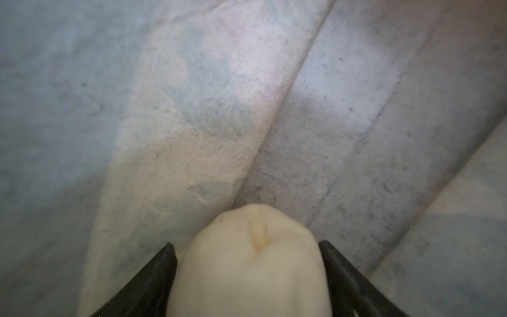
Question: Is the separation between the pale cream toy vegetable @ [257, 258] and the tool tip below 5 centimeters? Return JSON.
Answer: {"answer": true}

